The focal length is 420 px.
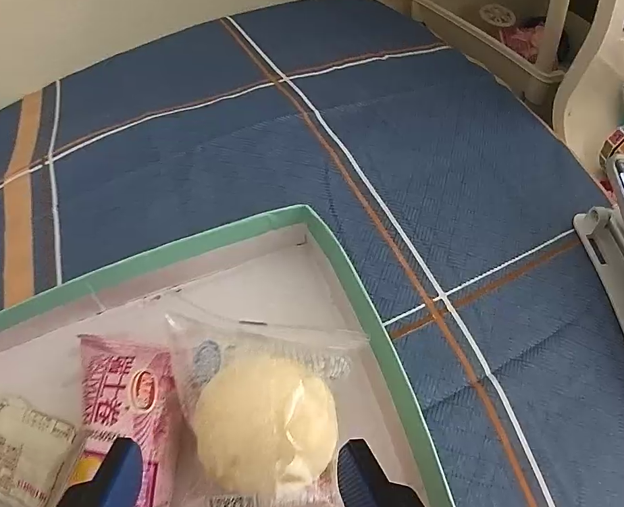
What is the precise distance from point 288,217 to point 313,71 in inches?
7.45

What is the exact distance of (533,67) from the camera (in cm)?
35.4

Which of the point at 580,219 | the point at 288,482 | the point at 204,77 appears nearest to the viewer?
the point at 288,482

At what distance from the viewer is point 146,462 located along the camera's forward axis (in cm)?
13.2

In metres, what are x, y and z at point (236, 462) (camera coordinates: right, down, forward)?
(-0.024, 0.069, 0.124)

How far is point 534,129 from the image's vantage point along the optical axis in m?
0.306

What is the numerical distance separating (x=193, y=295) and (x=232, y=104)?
171mm

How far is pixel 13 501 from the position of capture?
12.9 centimetres

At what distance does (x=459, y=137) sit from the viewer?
28.9 centimetres

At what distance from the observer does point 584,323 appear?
0.679 feet

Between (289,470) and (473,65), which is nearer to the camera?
(289,470)

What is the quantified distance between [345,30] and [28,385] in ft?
1.373

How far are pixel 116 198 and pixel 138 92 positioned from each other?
137 millimetres

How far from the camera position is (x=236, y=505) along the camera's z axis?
12.0 cm

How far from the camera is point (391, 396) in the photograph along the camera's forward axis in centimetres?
16.9

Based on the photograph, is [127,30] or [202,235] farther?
[127,30]

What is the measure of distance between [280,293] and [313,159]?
10.2cm

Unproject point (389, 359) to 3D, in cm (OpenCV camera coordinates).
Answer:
(3.3, 4.3, 16.8)

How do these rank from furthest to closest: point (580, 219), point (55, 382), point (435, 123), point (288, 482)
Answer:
point (435, 123) → point (580, 219) → point (55, 382) → point (288, 482)

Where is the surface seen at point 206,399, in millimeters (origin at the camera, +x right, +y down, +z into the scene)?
(-38, 53, 141)

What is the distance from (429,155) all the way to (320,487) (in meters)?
0.223

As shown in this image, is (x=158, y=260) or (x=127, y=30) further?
(x=127, y=30)

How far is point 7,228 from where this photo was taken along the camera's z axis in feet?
0.814
